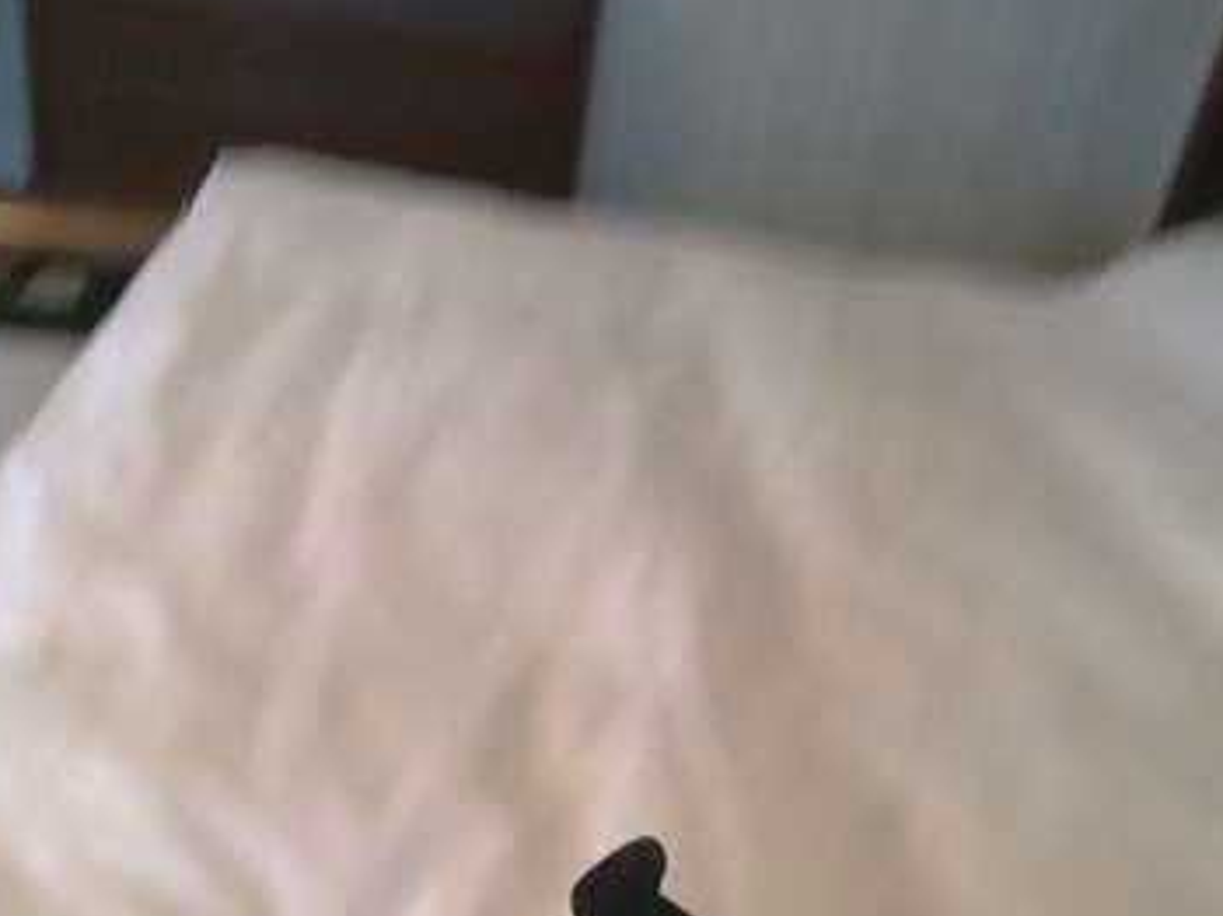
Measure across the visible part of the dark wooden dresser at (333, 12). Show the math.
Actual size ≈ 107.3 cm
Opposite edges: (28, 18), (594, 8)
Size in pixels = sqrt((594 - 28)^2 + (18 - 8)^2) = 566 px
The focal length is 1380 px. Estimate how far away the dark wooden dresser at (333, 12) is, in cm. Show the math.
Distance = focal length * actual size / size in pixels = 1380 * 107.3 / 566 = 261.6 cm
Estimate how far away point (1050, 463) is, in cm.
104.2
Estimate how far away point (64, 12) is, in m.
2.583
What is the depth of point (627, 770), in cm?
63.6
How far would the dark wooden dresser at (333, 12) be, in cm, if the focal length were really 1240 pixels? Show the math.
Distance = focal length * actual size / size in pixels = 1240 * 107.3 / 566 = 235.1 cm
